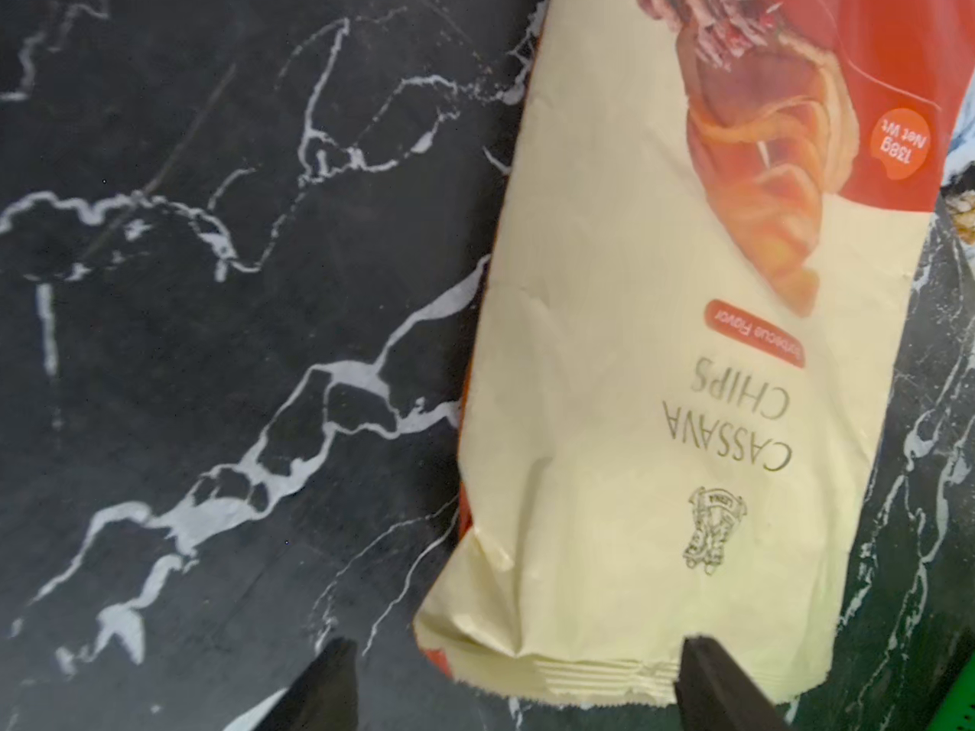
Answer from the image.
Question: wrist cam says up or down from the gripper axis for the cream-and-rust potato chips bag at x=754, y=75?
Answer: The answer is up.

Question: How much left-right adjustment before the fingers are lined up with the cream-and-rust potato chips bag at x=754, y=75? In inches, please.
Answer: Looks like 3.2 in right.

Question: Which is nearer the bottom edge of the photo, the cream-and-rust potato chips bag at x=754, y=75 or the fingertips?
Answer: The fingertips are closer to the bottom edge than the cream-and-rust potato chips bag at x=754, y=75.

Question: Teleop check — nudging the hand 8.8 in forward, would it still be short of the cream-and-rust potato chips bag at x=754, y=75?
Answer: No

